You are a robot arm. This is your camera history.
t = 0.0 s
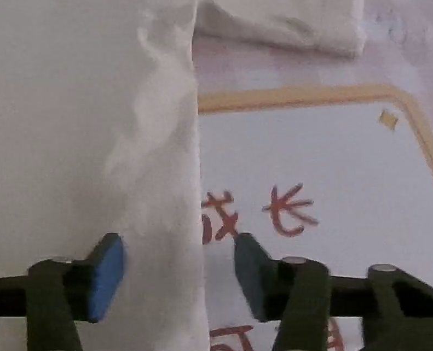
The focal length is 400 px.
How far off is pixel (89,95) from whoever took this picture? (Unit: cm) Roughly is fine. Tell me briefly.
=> The distance between the lens and pixel (89,95) is 22 centimetres.
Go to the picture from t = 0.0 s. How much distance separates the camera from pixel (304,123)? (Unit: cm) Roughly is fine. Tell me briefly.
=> The z-distance from the camera to pixel (304,123) is 22 centimetres.
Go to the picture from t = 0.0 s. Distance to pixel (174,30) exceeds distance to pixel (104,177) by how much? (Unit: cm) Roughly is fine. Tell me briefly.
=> Depth-wise, pixel (174,30) exceeds pixel (104,177) by 5 centimetres.
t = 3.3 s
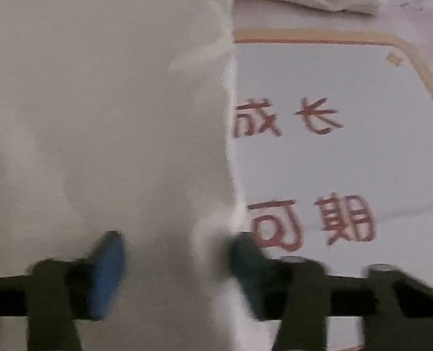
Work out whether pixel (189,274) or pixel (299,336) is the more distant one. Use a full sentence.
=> Of pixel (189,274) and pixel (299,336), the one with the larger depth is pixel (189,274).
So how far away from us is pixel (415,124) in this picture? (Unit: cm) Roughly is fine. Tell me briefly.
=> The z-distance from the camera to pixel (415,124) is 23 centimetres.
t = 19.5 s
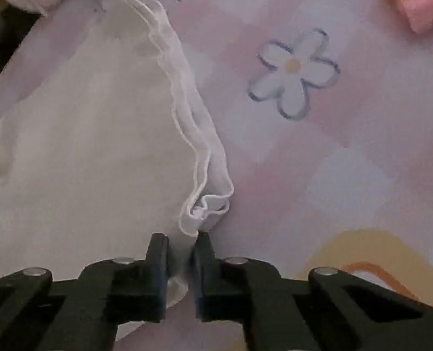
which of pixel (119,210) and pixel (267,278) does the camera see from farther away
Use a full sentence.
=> Comparing how far pixel (119,210) and pixel (267,278) are from the camera, the farther is pixel (119,210).
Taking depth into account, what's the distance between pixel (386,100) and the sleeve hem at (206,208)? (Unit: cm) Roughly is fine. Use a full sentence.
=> Measured point to point, pixel (386,100) and the sleeve hem at (206,208) are 8 centimetres apart.
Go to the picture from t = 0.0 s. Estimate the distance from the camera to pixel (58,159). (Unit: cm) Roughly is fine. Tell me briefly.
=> The z-distance from the camera to pixel (58,159) is 20 centimetres.
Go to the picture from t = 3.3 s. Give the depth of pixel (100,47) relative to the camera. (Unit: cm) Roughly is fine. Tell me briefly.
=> Pixel (100,47) lies at roughly 24 centimetres from the camera.
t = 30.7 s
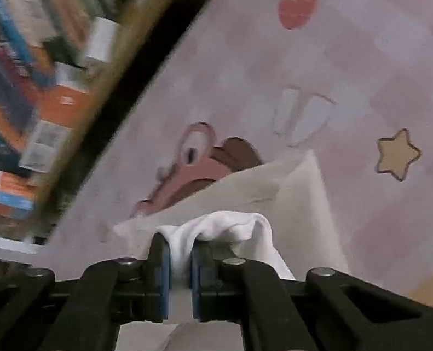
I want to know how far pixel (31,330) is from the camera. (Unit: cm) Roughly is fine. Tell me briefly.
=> Pixel (31,330) sits 7 centimetres from the camera.
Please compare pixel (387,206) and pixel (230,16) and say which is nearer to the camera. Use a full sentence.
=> The nearer to the camera, of pixel (387,206) and pixel (230,16), is pixel (387,206).
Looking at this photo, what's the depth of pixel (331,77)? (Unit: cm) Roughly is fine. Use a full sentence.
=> As far as I can tell, pixel (331,77) is 24 centimetres from the camera.
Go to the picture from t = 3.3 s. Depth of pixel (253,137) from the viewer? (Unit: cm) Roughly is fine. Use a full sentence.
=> From where the picture was taken, pixel (253,137) is about 21 centimetres away.
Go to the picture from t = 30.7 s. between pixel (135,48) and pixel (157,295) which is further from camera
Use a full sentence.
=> Depth comparison of pixel (135,48) and pixel (157,295): the farther is pixel (135,48).
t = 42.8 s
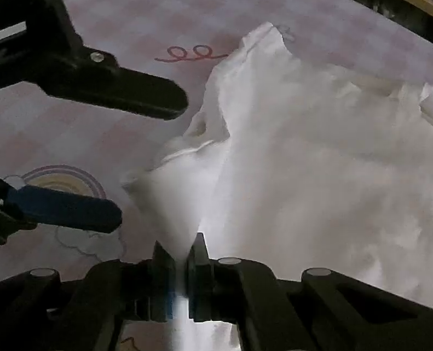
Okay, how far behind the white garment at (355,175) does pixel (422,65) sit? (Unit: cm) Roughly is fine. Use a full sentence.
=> Pixel (422,65) sits deeper in the scene than the white garment at (355,175), by 11 centimetres.
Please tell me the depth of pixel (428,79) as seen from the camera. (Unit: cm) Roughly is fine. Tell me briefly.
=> The camera is separated from pixel (428,79) by 40 centimetres.
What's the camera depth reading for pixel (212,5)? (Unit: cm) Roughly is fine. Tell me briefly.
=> The camera sees pixel (212,5) at a depth of 42 centimetres.
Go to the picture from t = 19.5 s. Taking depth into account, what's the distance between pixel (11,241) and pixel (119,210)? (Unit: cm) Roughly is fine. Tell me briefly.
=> The straight-line distance between pixel (11,241) and pixel (119,210) is 9 centimetres.
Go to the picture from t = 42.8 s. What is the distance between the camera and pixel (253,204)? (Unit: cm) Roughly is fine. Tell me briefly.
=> The distance from the camera to pixel (253,204) is 27 centimetres.
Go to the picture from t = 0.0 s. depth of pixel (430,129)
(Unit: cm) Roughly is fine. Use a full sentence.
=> Seen from the camera, pixel (430,129) lies at a depth of 23 centimetres.
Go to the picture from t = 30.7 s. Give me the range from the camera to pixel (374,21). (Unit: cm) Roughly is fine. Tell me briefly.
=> Pixel (374,21) sits 22 centimetres from the camera.
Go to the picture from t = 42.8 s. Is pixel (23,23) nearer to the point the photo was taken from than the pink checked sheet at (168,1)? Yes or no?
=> Yes
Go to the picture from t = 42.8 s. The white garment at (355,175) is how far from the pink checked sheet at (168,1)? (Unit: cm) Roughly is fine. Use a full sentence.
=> Measured in 3D, the distance from the pink checked sheet at (168,1) to the white garment at (355,175) is 27 centimetres.
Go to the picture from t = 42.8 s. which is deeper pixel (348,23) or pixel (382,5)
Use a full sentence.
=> Checking pixel (348,23) against pixel (382,5), the farther from the camera turns out to be pixel (382,5).
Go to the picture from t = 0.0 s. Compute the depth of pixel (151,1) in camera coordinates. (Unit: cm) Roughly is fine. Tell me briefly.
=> Along the camera's viewing axis, pixel (151,1) is 27 centimetres out.
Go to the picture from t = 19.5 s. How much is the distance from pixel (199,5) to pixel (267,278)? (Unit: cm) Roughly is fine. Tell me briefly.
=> Pixel (199,5) and pixel (267,278) sit about 16 centimetres from each other.
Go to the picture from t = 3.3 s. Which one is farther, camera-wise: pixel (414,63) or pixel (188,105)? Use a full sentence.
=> Comparing how far pixel (414,63) and pixel (188,105) are from the camera, the farther is pixel (414,63).
